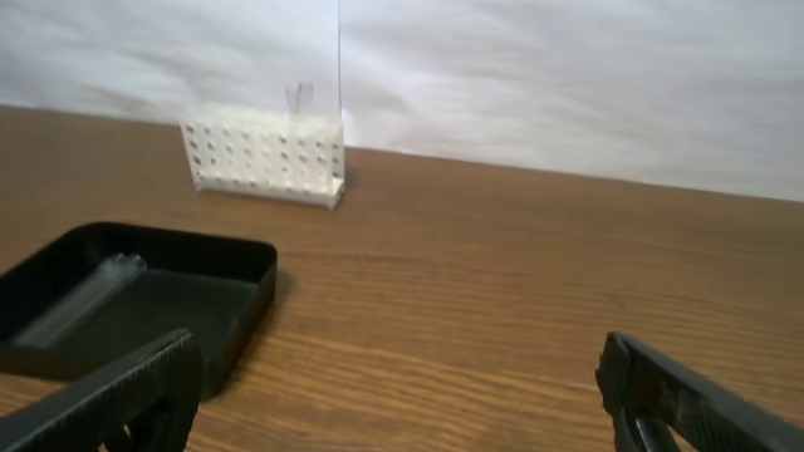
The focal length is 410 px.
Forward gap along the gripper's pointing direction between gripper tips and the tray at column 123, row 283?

8 in

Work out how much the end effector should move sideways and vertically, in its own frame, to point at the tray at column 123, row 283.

left 10 in, down 5 in

